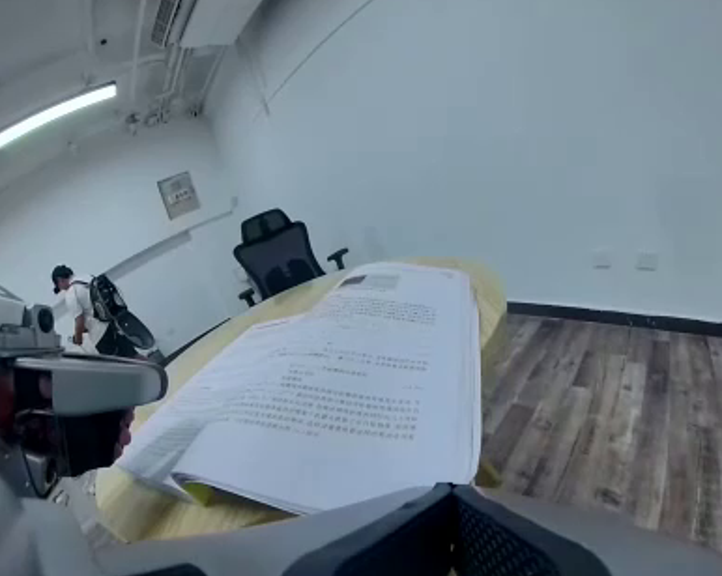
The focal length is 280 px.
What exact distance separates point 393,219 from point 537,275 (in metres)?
1.088

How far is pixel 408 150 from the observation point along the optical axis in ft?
5.728

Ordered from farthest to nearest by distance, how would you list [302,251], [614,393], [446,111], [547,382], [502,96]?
[302,251], [446,111], [502,96], [547,382], [614,393]

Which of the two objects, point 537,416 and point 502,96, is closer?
point 537,416

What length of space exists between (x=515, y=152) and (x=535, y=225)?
388 millimetres

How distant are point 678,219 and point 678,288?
33.7 cm

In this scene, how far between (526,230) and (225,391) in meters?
1.532

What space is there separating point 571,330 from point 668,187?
0.850 meters

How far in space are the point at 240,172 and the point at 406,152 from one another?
8.893ft

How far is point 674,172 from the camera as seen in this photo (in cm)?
69.9

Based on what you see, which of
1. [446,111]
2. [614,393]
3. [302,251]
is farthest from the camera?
[302,251]

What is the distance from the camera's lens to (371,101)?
181.7cm

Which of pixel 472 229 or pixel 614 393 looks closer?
pixel 614 393

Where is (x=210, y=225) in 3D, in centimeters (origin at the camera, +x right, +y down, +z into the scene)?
(-213.0, -91.7, 410.2)

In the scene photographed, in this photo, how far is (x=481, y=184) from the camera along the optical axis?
145.8 cm

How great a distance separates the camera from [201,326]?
402.8 centimetres

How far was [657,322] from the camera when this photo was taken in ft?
2.893

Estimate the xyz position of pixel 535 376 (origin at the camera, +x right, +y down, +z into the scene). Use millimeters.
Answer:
(745, 369, 1011)

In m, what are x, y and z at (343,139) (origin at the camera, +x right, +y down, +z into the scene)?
(-0.171, -1.108, 2.140)

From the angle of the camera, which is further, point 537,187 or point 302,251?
point 302,251

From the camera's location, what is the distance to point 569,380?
89.6 centimetres

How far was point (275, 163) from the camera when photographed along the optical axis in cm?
298.6

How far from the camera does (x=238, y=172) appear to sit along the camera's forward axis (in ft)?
12.231
